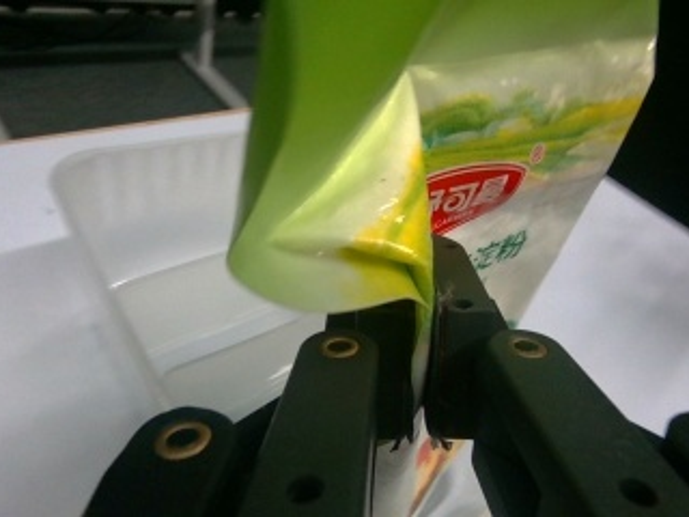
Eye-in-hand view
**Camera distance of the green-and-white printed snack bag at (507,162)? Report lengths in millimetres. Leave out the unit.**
117

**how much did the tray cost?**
Can't tell its price from the photo.

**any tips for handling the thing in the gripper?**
Grip it gently and keep it upright, since the thin packaging creases easily and could tear or spill.

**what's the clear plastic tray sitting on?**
It's sitting on a white tabletop.

